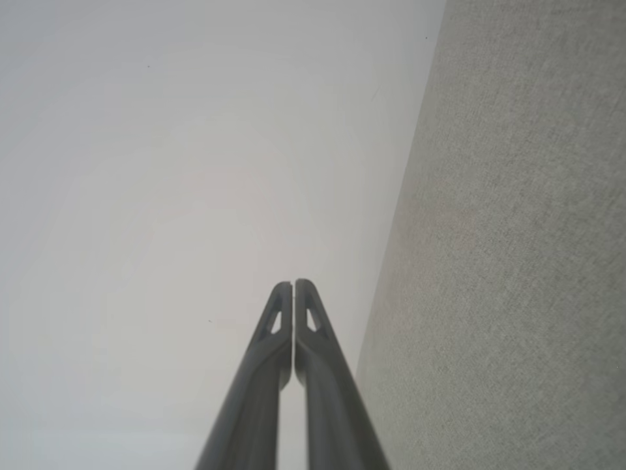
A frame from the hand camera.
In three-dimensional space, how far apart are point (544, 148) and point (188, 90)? Straight-line distance, point (544, 148) to point (188, 90): 42.9 cm.
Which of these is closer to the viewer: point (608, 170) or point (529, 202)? The nearer to the camera, of point (608, 170) and point (529, 202), is point (608, 170).
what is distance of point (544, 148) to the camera Point (544, 148) appears at a camera distance of 17.7 cm.
